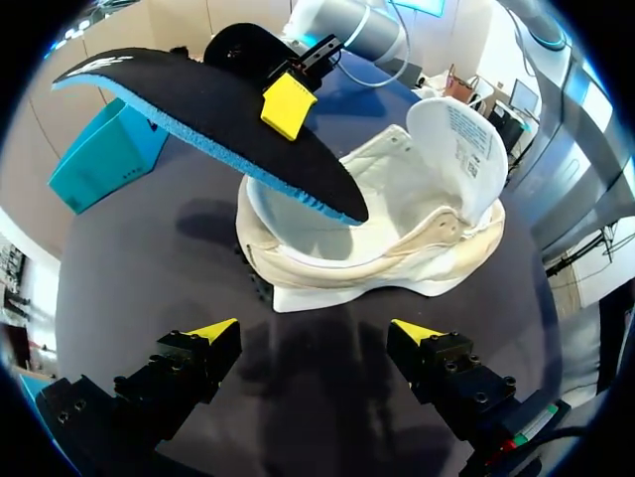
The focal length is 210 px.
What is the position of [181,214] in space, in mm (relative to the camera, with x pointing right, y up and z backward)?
(-180, 39, -238)

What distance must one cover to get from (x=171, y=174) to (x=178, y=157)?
4.5 cm

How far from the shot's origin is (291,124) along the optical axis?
9.5 centimetres

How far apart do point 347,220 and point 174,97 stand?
0.092 meters

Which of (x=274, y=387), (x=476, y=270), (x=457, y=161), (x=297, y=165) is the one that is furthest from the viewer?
(x=476, y=270)

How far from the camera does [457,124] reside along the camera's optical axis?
8.6 cm

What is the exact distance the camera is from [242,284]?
0.649 feet

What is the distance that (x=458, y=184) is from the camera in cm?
12.0

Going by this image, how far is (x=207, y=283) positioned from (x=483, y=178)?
0.822 ft

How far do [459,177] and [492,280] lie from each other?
17.4cm

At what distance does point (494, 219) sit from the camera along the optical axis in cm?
15.6

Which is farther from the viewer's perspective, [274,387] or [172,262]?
[172,262]

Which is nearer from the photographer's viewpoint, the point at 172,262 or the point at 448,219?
the point at 448,219

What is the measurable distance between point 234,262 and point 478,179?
224 millimetres

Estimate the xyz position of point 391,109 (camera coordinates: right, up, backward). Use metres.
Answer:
(0.162, 0.285, -0.362)

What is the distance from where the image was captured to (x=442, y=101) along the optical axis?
0.082 metres

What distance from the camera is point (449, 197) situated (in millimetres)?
136

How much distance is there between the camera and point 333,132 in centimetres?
31.1

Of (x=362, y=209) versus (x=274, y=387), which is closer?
(x=362, y=209)

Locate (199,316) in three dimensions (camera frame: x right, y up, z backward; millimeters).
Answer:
(-117, -74, -181)

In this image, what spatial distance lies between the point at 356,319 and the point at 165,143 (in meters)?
0.480

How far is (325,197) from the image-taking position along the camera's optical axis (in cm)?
8.9

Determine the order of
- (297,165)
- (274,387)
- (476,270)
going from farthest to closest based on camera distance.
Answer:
(476,270) → (274,387) → (297,165)
